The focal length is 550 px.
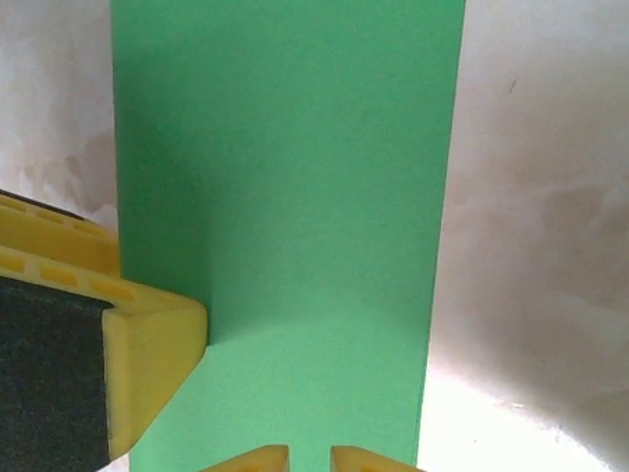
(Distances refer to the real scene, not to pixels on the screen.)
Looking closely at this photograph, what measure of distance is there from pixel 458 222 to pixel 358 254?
0.082 feet

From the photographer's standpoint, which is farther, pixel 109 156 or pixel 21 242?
pixel 109 156

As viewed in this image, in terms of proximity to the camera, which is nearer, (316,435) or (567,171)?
(567,171)

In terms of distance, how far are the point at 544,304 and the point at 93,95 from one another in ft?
0.508

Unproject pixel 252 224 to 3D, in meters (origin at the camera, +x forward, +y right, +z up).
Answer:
(0.140, -0.016, 0.003)

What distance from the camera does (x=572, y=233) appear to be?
9.4 cm

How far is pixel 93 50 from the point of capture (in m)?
0.180

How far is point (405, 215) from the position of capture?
114 mm

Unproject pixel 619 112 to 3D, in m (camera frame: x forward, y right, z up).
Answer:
(0.087, 0.048, 0.019)

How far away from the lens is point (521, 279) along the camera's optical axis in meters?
0.100

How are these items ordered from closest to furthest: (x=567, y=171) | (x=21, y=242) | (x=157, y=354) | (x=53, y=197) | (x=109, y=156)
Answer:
(x=567, y=171), (x=157, y=354), (x=21, y=242), (x=109, y=156), (x=53, y=197)

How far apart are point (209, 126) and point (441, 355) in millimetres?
82

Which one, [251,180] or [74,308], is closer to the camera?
[74,308]

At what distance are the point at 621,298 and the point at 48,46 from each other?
19.9 cm

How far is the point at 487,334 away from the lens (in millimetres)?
106

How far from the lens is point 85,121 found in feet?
0.620

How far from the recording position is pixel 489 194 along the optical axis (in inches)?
4.03

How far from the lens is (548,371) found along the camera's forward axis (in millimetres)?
99

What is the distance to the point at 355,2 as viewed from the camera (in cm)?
11.6

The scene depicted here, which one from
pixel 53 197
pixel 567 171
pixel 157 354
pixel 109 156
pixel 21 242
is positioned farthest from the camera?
pixel 53 197

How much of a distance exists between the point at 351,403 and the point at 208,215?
0.061 m

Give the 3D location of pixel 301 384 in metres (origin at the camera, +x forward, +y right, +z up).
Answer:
(0.138, -0.003, -0.038)

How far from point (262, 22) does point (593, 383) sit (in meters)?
0.104
